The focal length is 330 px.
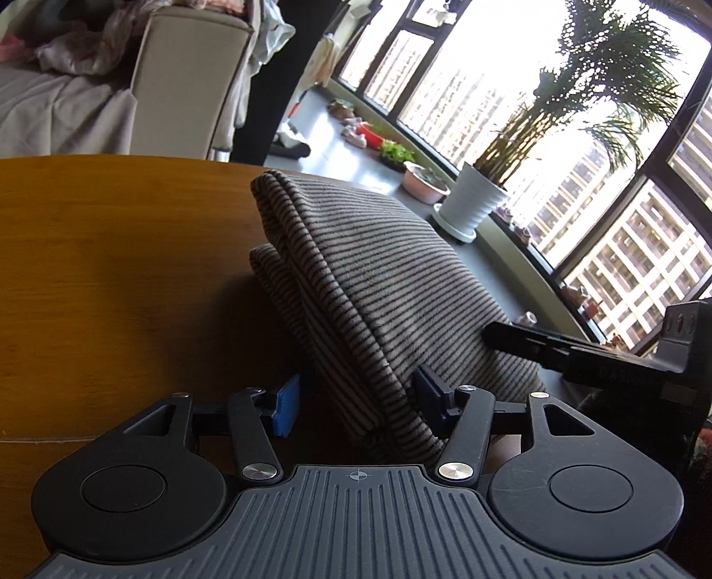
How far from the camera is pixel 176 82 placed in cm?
52.8

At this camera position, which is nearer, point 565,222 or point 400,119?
point 565,222

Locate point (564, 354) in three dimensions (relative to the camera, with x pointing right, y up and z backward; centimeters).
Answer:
(12.1, -3.3, -16.5)

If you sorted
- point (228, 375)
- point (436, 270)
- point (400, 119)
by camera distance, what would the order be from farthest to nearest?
point (400, 119) → point (436, 270) → point (228, 375)

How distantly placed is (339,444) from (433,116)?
2.845m

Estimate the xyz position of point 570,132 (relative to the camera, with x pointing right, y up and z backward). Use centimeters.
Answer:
(126.7, 97.5, -149.8)

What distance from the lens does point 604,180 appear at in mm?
1417

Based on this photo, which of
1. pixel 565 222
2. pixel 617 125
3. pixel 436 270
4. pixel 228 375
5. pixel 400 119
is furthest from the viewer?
pixel 400 119

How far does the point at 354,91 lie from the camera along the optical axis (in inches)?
123.09

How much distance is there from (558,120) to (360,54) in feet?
8.851

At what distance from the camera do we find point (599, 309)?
5.173 ft

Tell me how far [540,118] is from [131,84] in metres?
1.854

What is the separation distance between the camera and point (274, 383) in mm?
175

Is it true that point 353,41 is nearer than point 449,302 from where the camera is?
No

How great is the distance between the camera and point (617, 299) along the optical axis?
4.873ft

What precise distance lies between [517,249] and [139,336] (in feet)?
6.776

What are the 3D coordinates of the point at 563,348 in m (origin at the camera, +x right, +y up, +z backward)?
(0.122, -0.031, -0.168)

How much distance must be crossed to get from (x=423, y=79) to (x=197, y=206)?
9.685 ft

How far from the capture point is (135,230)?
19.7 centimetres

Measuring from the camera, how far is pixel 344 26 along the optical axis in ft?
9.770

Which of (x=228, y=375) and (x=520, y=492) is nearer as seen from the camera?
(x=520, y=492)

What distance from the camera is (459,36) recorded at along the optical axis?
205.3cm

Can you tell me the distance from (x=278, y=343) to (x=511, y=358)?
0.143m
